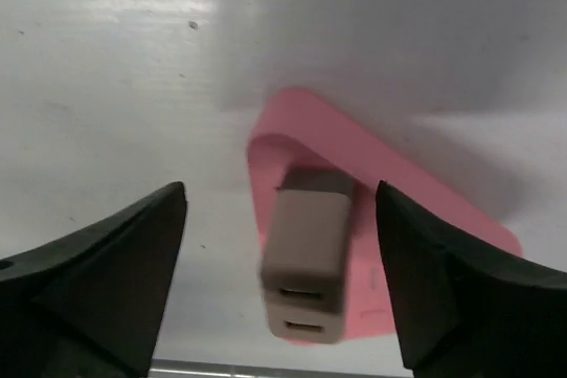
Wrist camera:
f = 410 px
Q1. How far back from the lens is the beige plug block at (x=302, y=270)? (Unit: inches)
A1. 4.9 in.

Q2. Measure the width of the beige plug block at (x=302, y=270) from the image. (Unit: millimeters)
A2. 26 mm.

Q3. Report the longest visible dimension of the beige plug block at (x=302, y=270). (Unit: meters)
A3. 0.058 m.

